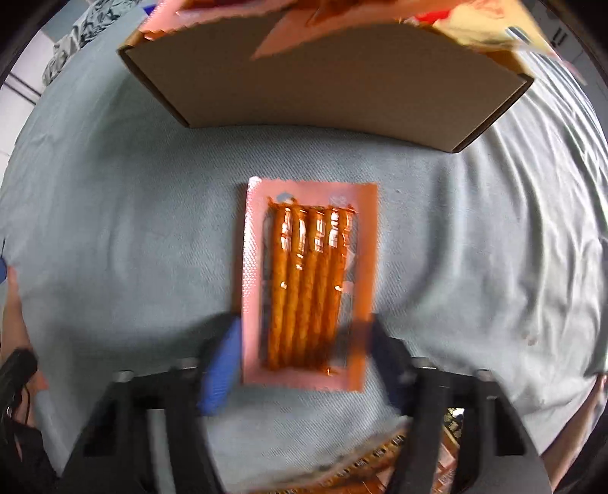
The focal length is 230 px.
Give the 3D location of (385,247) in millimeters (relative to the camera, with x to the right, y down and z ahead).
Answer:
(35, -4, 97)

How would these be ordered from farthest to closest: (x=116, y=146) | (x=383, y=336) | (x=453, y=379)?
(x=116, y=146) > (x=383, y=336) > (x=453, y=379)

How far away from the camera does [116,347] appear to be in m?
0.099

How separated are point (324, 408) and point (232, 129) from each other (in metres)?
0.147

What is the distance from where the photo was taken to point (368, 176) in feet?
0.328

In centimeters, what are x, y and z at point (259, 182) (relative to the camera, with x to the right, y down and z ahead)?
(-2.0, -3.4, 10.1)

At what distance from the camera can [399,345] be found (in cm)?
8.0

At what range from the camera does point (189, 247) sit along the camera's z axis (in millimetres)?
102

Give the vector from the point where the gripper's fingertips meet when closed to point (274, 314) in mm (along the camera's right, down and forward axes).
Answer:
(-13, -13, -34)

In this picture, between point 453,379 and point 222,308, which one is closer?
point 453,379

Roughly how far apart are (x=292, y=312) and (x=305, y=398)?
4.2 centimetres

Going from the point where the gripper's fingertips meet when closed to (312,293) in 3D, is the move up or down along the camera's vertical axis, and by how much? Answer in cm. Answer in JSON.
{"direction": "up", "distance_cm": 2.2}

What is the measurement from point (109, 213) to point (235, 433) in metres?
0.148

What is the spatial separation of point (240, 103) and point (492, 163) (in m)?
0.141

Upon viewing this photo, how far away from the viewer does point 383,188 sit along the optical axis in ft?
0.325

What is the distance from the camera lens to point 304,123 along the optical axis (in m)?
0.102

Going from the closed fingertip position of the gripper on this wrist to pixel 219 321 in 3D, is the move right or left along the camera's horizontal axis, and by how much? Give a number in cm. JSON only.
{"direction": "left", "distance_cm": 3.9}

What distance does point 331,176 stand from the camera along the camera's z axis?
0.330 feet

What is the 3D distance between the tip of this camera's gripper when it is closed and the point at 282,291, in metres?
0.041

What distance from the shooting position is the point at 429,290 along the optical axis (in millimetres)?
94

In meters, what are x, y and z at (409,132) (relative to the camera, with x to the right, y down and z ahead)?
(0.051, -0.061, 0.093)

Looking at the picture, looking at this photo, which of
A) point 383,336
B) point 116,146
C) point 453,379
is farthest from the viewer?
point 116,146

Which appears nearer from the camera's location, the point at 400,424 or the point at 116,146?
the point at 400,424

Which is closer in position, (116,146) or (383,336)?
(383,336)

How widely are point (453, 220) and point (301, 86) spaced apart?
0.091m

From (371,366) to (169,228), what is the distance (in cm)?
11.8

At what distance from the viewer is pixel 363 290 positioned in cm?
9.5
